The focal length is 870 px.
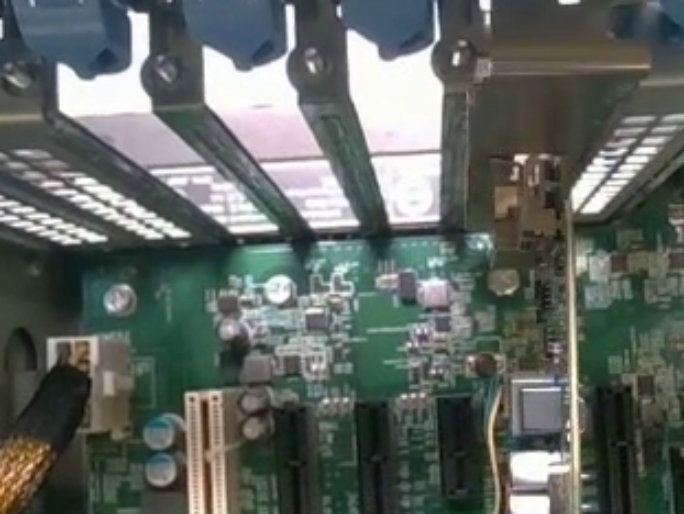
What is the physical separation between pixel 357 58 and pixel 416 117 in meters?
0.020

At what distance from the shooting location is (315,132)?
5.57 inches

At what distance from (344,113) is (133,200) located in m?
0.066

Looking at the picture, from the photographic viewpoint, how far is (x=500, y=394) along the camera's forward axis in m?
0.220

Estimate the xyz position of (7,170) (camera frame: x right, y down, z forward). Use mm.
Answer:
(-55, -14, 155)

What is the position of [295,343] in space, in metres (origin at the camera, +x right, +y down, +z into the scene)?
(-0.012, 0.023, 0.229)

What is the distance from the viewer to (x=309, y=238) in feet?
0.754

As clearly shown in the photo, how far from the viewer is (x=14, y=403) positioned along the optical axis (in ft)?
0.699

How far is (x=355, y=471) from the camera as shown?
222 millimetres

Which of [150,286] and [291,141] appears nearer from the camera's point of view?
[291,141]

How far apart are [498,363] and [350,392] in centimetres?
3.9

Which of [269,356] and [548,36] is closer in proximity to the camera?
[548,36]

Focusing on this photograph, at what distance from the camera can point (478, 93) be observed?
125 mm

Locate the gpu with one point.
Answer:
[570,354]

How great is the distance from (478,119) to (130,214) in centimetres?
9.0

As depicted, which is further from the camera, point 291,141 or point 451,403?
point 451,403

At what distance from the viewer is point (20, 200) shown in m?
0.176

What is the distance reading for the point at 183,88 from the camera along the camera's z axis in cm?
12.7
